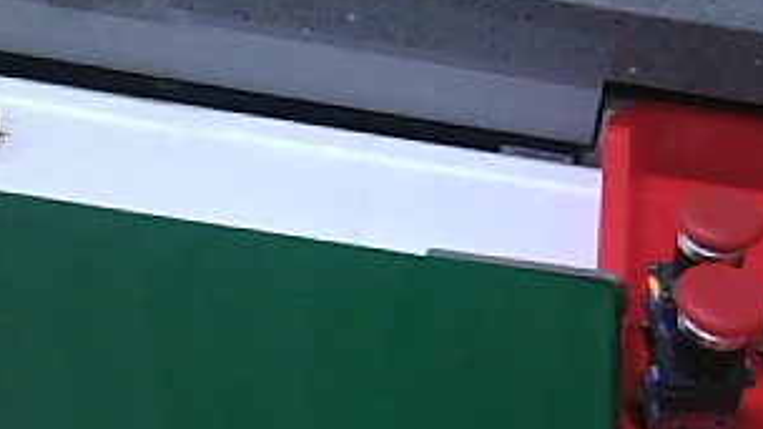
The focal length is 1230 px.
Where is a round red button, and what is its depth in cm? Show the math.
Location: (721, 302)
Edge pixels: (688, 269), (754, 335)
Span in the image = √((754 − 688)² + (335 − 269)²) = 93 px
Actual span ≈ 3.7 cm
Depth = focal length × actual span / span in the image = 1230 × 3.7 / 93 = 48.9 cm
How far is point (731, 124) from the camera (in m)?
0.620
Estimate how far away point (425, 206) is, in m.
0.612
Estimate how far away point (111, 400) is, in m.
0.409
